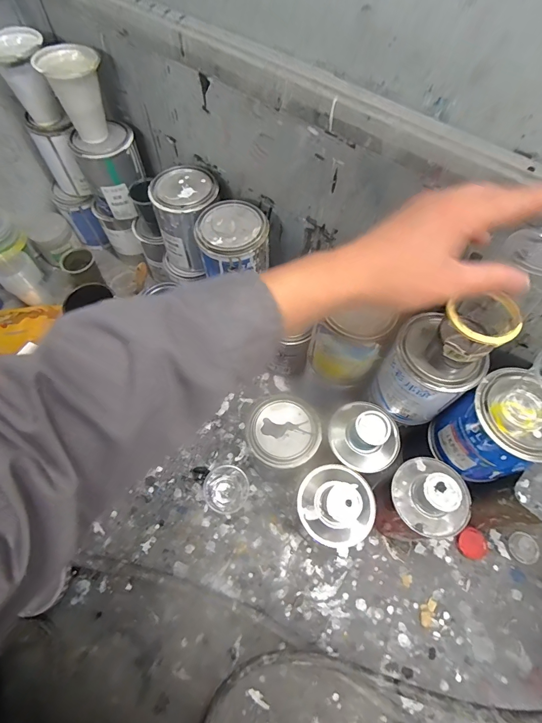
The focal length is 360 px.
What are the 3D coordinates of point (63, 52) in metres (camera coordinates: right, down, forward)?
(-0.317, -0.471, 0.547)

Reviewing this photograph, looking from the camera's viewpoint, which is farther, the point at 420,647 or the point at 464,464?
the point at 420,647

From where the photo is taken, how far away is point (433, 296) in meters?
0.25

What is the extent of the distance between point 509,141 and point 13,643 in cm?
80.0

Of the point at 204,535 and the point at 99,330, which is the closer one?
the point at 99,330

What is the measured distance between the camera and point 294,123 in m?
0.43

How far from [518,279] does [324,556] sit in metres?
0.49

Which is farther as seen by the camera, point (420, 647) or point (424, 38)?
point (420, 647)

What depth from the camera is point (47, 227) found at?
795mm

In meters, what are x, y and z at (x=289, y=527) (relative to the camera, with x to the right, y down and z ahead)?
(0.029, 0.270, 0.582)

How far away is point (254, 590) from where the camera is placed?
1.794 ft

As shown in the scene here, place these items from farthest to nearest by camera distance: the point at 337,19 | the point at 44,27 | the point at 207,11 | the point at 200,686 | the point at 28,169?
the point at 28,169 → the point at 44,27 → the point at 200,686 → the point at 207,11 → the point at 337,19

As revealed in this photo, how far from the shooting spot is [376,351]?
0.47 m

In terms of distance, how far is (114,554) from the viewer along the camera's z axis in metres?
0.57

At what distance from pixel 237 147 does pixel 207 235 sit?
0.449 feet

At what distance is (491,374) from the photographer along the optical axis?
421 mm

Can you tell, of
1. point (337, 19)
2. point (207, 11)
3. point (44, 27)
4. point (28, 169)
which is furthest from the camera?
point (28, 169)

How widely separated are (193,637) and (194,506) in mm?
179

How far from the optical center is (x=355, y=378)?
21.54 inches

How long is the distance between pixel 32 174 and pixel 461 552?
105.5 cm

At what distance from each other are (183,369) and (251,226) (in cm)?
36.9

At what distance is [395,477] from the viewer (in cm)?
48.9

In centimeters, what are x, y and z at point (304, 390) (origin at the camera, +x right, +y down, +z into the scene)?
(6.1, 5.3, 64.9)
